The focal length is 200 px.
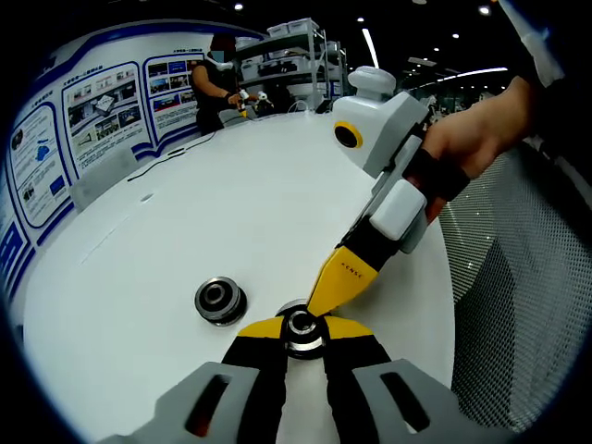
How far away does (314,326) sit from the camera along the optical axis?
11.7 centimetres

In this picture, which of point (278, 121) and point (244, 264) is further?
point (278, 121)

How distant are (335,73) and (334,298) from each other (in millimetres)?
3568

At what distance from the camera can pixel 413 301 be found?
14.2 cm

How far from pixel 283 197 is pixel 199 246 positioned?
0.14 meters

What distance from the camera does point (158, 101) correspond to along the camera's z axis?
1.42m

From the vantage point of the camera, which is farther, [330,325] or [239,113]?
[239,113]

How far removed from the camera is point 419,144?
0.325 ft

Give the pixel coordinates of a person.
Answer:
[219,82]

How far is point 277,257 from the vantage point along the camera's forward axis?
200 millimetres

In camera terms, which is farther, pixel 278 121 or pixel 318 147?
pixel 278 121

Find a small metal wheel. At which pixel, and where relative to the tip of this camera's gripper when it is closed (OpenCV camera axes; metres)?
(302,326), offset (-0.002, 0.009, 0.005)

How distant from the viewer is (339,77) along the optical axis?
2.55 metres

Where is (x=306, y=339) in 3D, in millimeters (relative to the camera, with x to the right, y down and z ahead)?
(3, 74, 114)

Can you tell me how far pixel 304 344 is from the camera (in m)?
0.11

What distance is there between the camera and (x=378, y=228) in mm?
99

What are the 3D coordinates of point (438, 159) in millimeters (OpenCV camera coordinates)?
(96, -47, 106)

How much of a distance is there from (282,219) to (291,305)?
0.14 m

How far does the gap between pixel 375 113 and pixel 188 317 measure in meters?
0.23
